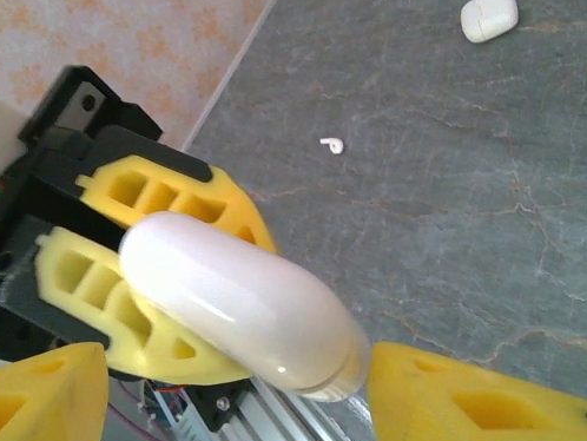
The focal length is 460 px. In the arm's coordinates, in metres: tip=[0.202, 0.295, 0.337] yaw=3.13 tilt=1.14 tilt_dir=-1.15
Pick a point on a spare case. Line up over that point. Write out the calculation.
Spare case: pixel (490, 14)
Where the gripper would land: (237, 364)
Offset right in the image: about 0.044 m
Offset up in the image: about 0.325 m
Image right, in the arm's axes = (cos(yaw), sin(yaw)) = (cos(3.13), sin(3.13)) = (-1.000, 0.012)
Image up, in the arm's axes = (-sin(yaw), cos(yaw)) = (-0.012, -1.000)
Move = offset right * image right + offset up * image up = 0.044 * (-1.000, 0.012) + 0.325 * (-0.012, -1.000) = (-0.048, -0.324) m
Goal = tip + move = (0.202, 0.295) + (-0.048, -0.324) = (0.154, -0.029) m
Distance to move = sqrt((-0.048)^2 + (-0.324)^2) = 0.328 m
Lined up to begin with (within 0.02 m)? 0.328 >= 0.02, so no
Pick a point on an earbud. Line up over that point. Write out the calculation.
Earbud: pixel (330, 145)
Where the gripper would land: (237, 364)
Offset right in the image: about -0.142 m (as if seen from straight overhead; perspective puts the point's pixel right of the landing spot)
Offset up in the image: about 0.279 m
Image right, in the arm's axes = (cos(yaw), sin(yaw)) = (cos(3.13), sin(3.13)) = (-1.000, 0.012)
Image up, in the arm's axes = (-sin(yaw), cos(yaw)) = (-0.012, -1.000)
Move = offset right * image right + offset up * image up = -0.142 * (-1.000, 0.012) + 0.279 * (-0.012, -1.000) = (0.139, -0.281) m
Goal = tip + move = (0.202, 0.295) + (0.139, -0.281) = (0.341, 0.014) m
Distance to move = sqrt(0.139^2 + (-0.281)^2) = 0.313 m
Lined up to begin with (within 0.02 m)? 0.313 >= 0.02, so no
